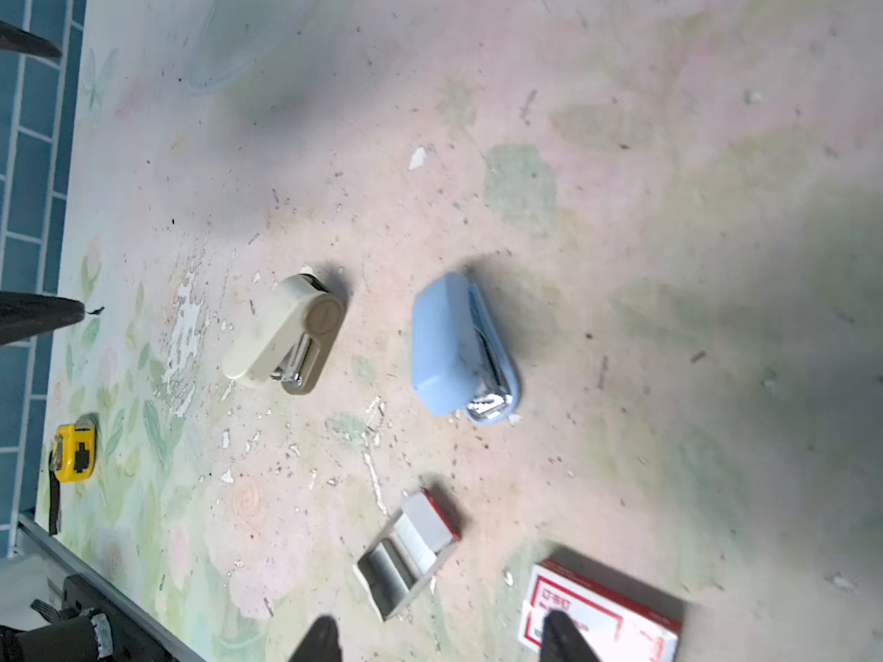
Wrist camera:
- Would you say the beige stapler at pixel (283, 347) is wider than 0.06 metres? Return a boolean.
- False
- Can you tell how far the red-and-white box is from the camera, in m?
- Approximately 0.160 metres.
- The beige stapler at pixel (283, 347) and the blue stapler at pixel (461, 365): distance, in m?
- Approximately 0.123 metres.
